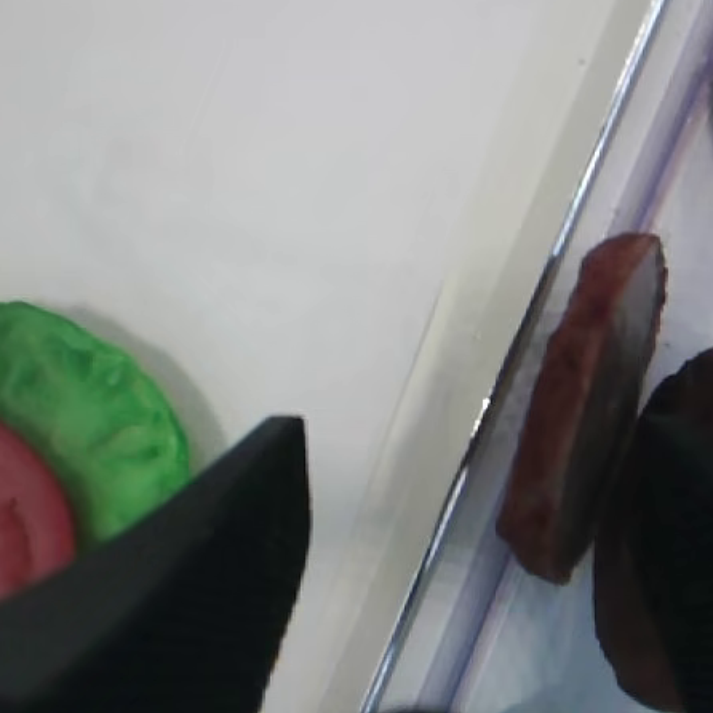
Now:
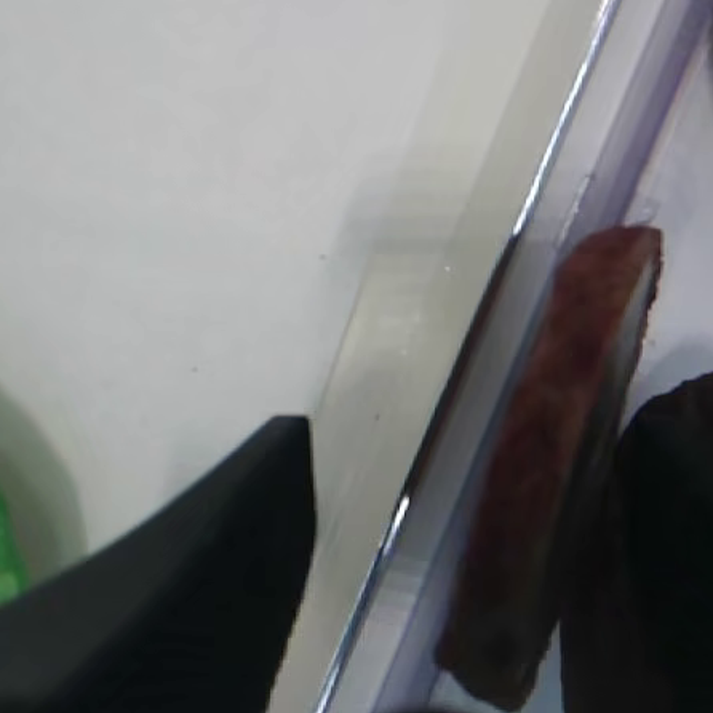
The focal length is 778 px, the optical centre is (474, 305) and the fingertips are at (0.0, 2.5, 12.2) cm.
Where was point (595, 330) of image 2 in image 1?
[605, 293]
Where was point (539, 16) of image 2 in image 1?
[575, 87]
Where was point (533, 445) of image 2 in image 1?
[563, 369]
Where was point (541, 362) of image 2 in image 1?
[569, 315]
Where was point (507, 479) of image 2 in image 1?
[546, 391]
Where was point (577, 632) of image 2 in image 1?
[606, 561]
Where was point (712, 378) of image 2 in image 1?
[705, 354]
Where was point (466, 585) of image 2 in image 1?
[518, 462]
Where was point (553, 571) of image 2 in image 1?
[579, 467]
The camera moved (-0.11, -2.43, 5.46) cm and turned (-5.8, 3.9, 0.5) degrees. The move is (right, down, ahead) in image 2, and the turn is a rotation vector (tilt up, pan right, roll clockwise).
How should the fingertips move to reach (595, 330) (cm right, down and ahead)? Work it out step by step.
Same point in image 1: (605, 293)
Lens distortion: small
Corrected for the turn = (605, 293) rotated by (5.8, -3.9, -0.5) degrees = (551, 213)
Disparity in y = 213 - 330 = -117 px
Pixels from centre = 213 - 305 = -92 px
Depth = (focal length * move down - pixels from centre * move ahead) / disparity = (778 * (-2.43) - (-92) * 5.46) / (-117) = (-1890.54 - (-502.32)) / (-117) = -1388.22 / (-117) = 11.9 cm
Right of the camera = (x - centre x) * depth / focal length = (595 - 474) * 11.9 / 778 = 1.9 cm
Down from the camera = (y - centre y) * depth / focal length = (330 - 305) * 11.9 / 778 = 0.4 cm
From the fingertips = (right, down, depth) - fingertips = (1.9, 0.4, 11.9) - (0.0, 2.5, 12.2) = (1.9, -2.1, -0.3) cm
Is that point where the fingertips would close? no
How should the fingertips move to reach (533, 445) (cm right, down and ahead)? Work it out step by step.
Same point in image 1: (563, 369)
Lens distortion: small
Corrected for the turn = (563, 369) rotated by (5.8, -3.9, -0.5) degrees = (510, 289)
Disparity in y = 289 - 445 = -156 px
Pixels from centre = 289 - 305 = -16 px
Depth = (focal length * move down - pixels from centre * move ahead) / disparity = (778 * (-2.43) - (-16) * 5.46) / (-156) = (-1890.54 - (-87.36)) / (-156) = -1803.18 / (-156) = 11.6 cm
Right of the camera = (x - centre x) * depth / focal length = (533 - 474) * 11.6 / 778 = 0.9 cm
Down from the camera = (y - centre y) * depth / focal length = (445 - 305) * 11.6 / 778 = 2.1 cm
From the fingertips = (right, down, depth) - fingertips = (0.9, 2.1, 11.6) - (0.0, 2.5, 12.2) = (0.9, -0.4, -0.6) cm
Is that point where the fingertips would close? yes
